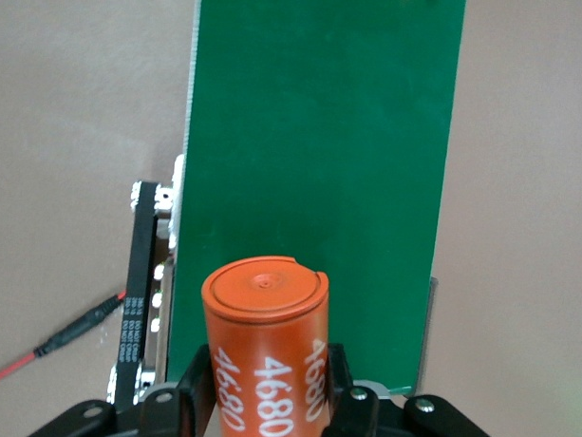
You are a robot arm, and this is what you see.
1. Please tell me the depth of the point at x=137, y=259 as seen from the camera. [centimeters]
20.0 cm
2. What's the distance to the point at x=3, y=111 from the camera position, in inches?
8.8 in
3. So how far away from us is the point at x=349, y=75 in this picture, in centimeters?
19.9 cm
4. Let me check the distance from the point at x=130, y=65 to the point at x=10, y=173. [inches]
3.9 in
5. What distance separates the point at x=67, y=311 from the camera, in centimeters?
23.8 cm
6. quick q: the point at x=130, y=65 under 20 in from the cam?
yes
